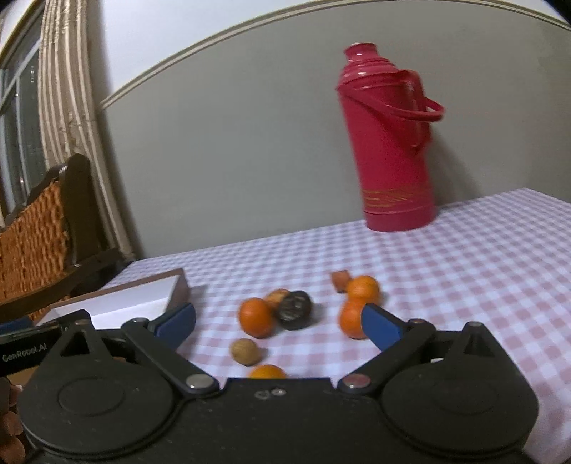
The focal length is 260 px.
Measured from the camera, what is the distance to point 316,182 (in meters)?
0.586

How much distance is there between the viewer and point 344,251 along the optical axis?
42.4 centimetres

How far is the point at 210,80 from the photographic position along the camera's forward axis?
563mm

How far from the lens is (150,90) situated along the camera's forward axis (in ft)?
1.979

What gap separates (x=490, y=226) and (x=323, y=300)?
0.313 meters

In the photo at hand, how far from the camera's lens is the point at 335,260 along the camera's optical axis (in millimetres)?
400

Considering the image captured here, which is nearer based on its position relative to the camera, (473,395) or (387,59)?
(473,395)

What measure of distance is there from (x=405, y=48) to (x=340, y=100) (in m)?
0.249

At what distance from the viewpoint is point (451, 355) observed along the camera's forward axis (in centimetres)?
6.1

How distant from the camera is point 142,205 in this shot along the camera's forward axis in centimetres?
71.9

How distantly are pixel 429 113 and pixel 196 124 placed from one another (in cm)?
52.9

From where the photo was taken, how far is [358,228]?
51.5cm

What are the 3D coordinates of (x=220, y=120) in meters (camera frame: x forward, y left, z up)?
(0.590, 0.141, 0.295)

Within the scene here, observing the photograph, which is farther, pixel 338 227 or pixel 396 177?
pixel 338 227

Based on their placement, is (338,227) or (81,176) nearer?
(338,227)

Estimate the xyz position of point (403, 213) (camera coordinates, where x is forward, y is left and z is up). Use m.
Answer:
(0.425, -0.217, 0.050)

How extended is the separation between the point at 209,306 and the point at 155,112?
57.3cm
